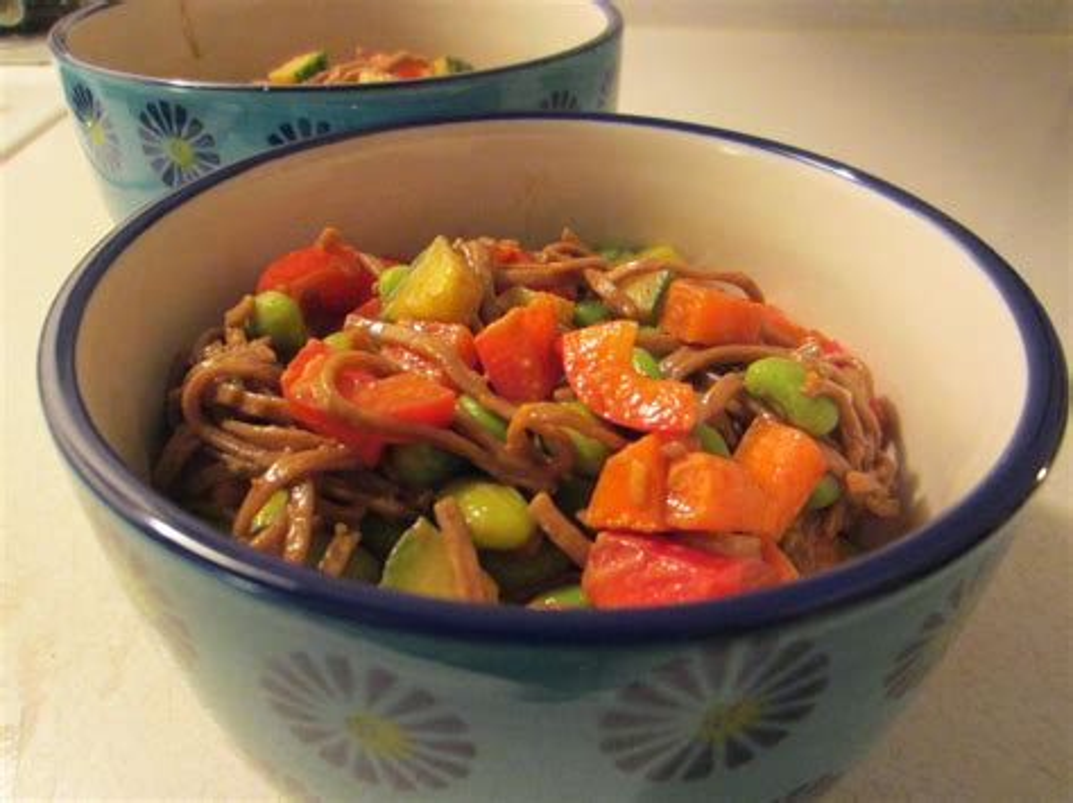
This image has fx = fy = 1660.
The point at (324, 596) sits 18.6 centimeters from the camera.
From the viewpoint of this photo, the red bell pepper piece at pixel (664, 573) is 22.3 centimeters away.
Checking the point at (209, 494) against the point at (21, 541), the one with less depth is the point at (209, 494).
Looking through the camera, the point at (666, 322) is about 28.1 centimeters away.
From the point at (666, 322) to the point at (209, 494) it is 8.1 centimeters.
